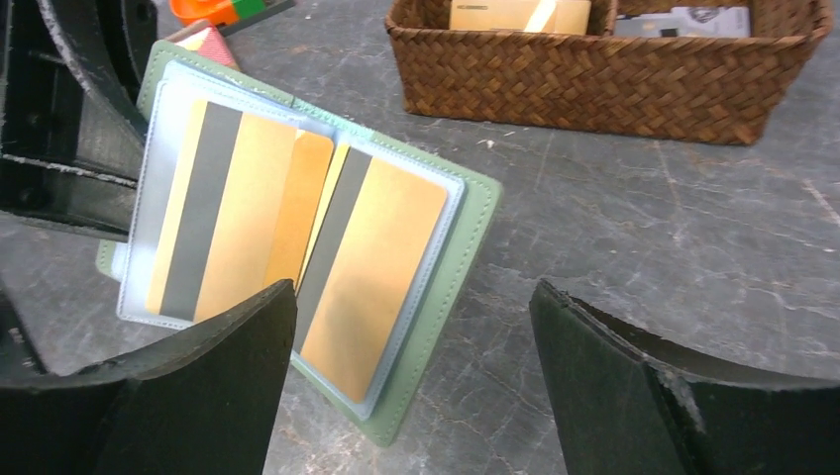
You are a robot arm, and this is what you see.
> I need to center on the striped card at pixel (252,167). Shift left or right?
Left.
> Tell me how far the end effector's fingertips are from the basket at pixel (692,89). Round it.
23 cm.
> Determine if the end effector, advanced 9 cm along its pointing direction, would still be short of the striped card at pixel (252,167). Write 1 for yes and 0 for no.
0
